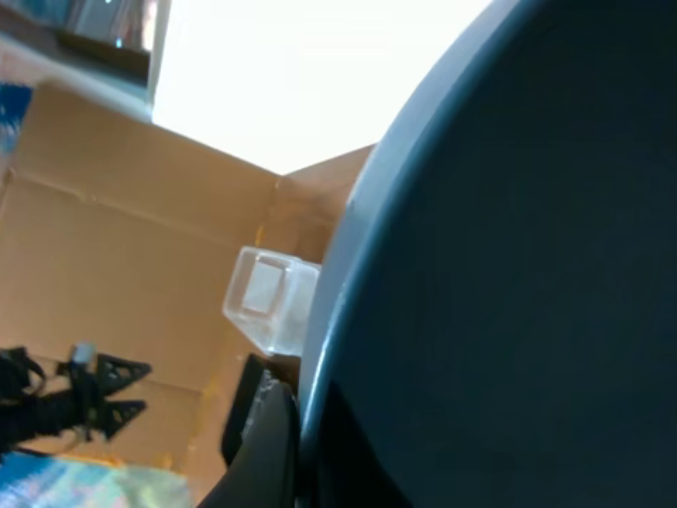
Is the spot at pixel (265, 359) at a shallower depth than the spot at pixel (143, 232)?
yep
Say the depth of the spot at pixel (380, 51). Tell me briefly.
Measured from the camera, the spot at pixel (380, 51) is 0.480 metres away.
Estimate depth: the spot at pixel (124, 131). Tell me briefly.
The spot at pixel (124, 131) sits 1.047 metres from the camera.
